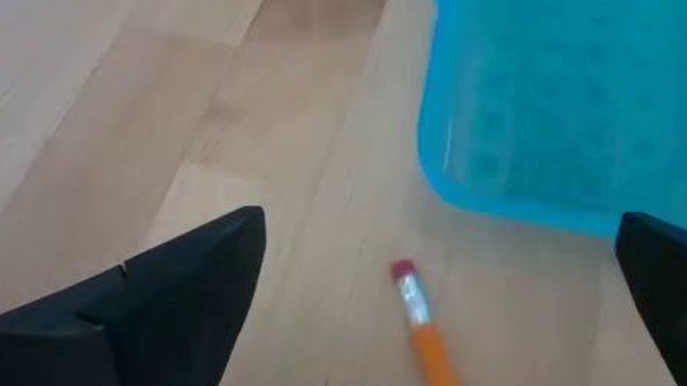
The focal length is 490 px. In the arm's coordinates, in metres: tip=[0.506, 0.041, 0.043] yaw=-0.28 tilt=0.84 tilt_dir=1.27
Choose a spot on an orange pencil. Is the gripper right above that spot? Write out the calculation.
Orange pencil: at (428, 344)
Where the gripper would land: (429, 281)
Error right in the image ≈ 0.000 m
Error up in the image ≈ -0.018 m
Image right, in the arm's axes = (cos(yaw), sin(yaw)) = (cos(-0.28), sin(-0.28)) = (0.961, -0.276)
Image up, in the arm's axes = (-sin(yaw), cos(yaw)) = (0.276, 0.961)
Move = error right × image right + error up × image up = 0.000 × (0.961, -0.276) + (-0.018) × (0.276, 0.961) = (-0.005, -0.017) m
Goal = tip + move = (0.506, 0.041) + (-0.005, -0.017) = (0.501, 0.024) m
Length of the move = √((-0.005)² + (-0.017)²) = 0.018 m
Lined up (within 0.02 m)? 0.018 < 0.02, so yes
